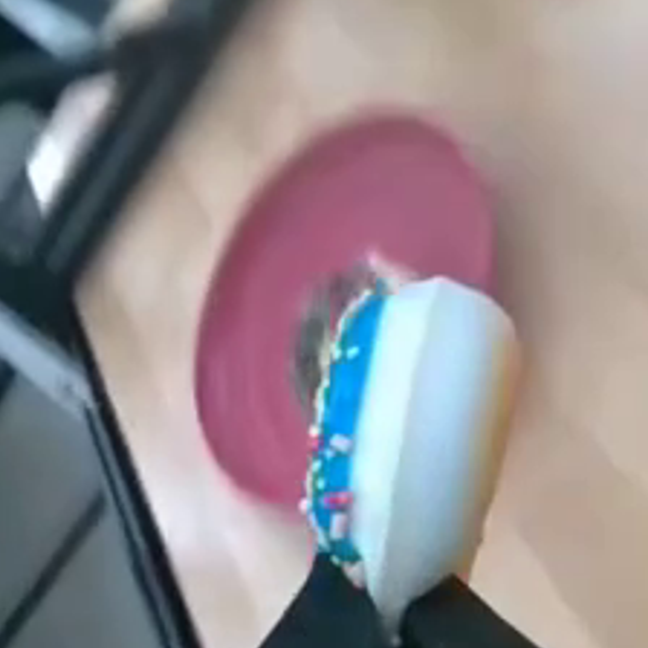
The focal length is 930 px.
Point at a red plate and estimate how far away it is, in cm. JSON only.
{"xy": [374, 195], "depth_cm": 47.1}
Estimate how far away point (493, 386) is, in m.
0.10
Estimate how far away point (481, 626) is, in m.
0.08
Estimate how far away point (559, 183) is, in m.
0.40
